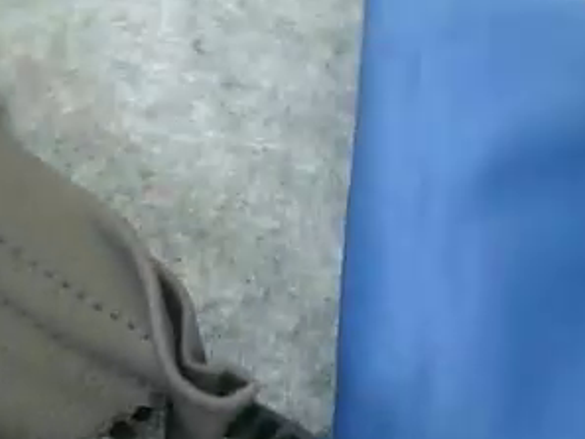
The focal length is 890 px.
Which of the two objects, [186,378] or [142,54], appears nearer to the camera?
[186,378]

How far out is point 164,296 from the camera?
135 mm

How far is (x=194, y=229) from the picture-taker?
0.155 m

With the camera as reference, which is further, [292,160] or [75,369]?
[292,160]

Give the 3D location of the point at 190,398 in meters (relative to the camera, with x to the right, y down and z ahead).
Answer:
(-0.014, 0.025, 0.124)

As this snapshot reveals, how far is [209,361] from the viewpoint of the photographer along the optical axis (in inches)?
5.86

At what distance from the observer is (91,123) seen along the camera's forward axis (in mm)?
157

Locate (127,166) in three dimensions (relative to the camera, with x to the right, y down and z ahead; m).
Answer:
(-0.029, -0.009, 0.156)

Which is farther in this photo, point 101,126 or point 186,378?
point 101,126

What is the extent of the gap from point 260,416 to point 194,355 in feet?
0.054

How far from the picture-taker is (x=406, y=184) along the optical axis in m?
0.144

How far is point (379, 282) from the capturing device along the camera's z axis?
0.140 metres

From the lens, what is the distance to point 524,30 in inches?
6.01

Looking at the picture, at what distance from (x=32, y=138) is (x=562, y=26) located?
0.091m

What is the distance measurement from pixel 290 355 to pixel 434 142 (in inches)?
1.68

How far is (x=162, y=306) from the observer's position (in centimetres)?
13.2

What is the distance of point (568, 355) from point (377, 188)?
0.039 m

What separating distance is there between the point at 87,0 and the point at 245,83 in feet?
0.104

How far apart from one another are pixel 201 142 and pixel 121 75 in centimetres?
1.9

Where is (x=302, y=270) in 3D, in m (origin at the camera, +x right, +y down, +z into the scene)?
(0.002, 0.009, 0.156)

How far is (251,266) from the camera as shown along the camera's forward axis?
0.155m
